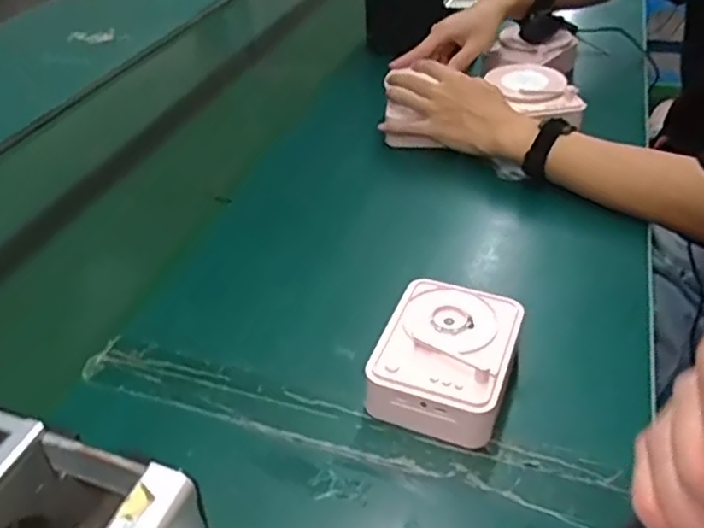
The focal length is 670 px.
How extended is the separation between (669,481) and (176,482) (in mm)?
203

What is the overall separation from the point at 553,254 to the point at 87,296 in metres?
0.603

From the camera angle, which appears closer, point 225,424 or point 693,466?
point 693,466

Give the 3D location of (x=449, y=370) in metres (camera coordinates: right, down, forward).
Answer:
(0.071, 0.078, 0.491)

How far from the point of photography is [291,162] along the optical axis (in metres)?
0.815

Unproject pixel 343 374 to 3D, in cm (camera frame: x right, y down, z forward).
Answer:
(-0.7, 9.0, 54.5)

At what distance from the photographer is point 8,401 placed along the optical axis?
85.8 cm

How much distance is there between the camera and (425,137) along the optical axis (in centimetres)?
80.2

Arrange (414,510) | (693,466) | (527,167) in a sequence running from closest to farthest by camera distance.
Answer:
1. (693,466)
2. (414,510)
3. (527,167)

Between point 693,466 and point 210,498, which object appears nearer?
point 693,466

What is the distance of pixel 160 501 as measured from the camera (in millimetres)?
295

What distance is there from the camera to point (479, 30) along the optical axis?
872mm

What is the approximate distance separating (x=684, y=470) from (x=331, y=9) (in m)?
1.041

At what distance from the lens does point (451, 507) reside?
45.0 centimetres

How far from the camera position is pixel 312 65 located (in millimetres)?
1038

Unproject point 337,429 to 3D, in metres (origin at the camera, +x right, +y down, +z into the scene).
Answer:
(-0.011, 0.124, 0.502)

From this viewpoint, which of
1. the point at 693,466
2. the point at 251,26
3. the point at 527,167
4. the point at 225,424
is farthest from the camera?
the point at 251,26

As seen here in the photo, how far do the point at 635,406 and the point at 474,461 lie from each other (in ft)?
0.532

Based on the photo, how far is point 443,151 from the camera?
81.0cm

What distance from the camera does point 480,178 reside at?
2.590 ft

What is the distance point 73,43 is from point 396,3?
0.631 meters

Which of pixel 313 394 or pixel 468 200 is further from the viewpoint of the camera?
pixel 468 200

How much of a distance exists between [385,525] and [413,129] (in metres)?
0.495
